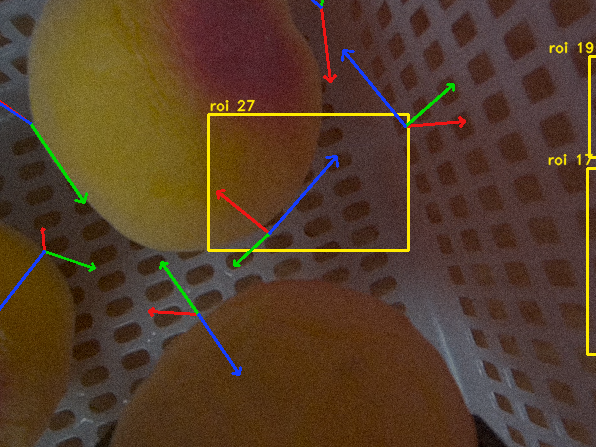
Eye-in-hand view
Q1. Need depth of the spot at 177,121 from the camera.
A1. 10.1 centimeters

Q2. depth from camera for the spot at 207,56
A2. 10.3 centimeters

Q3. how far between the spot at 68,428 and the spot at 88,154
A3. 13.8 centimeters

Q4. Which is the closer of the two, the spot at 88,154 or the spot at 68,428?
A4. the spot at 88,154

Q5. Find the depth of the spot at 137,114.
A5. 10.1 centimeters

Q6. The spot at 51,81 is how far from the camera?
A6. 10.6 centimeters

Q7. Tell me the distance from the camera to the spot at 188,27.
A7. 10.1 centimeters

